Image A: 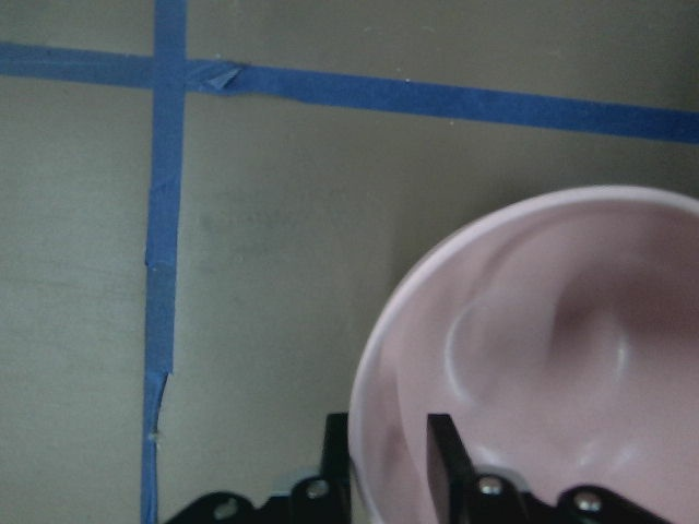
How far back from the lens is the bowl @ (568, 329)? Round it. Somewhere near 17cm.
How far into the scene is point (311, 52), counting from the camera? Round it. Roughly 16cm from the viewpoint.
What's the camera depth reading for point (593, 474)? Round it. Somewhere near 17cm.
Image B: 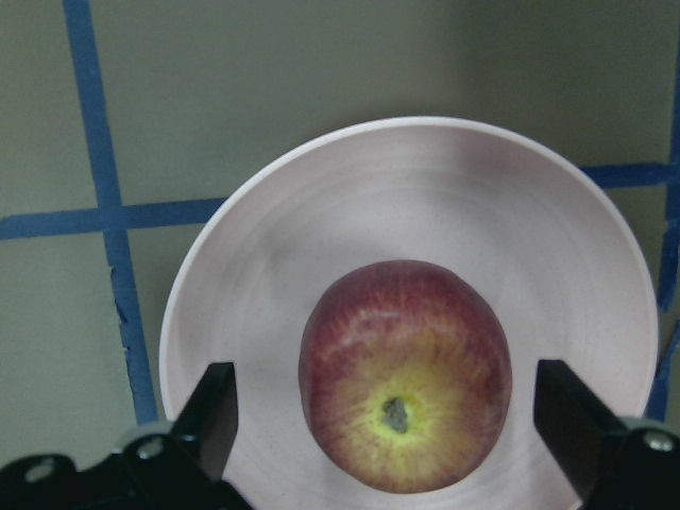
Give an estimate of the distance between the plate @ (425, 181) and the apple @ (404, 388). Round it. Estimated: 8cm.
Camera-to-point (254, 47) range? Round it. Estimated at 19cm.
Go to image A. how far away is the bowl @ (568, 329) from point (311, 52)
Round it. Roughly 12cm.
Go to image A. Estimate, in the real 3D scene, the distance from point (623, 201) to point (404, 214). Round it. The distance is about 7cm.
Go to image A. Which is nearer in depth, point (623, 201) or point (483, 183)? Closer: point (623, 201)
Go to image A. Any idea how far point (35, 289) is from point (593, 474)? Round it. That's roughly 20cm.
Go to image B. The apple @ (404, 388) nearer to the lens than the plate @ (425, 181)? yep
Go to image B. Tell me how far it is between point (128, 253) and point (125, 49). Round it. Roughly 8cm in a straight line.
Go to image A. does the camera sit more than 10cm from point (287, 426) yep
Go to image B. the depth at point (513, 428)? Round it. 23cm or so.
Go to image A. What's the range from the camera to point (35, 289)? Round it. 18cm, roughly.
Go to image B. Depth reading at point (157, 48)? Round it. About 19cm.
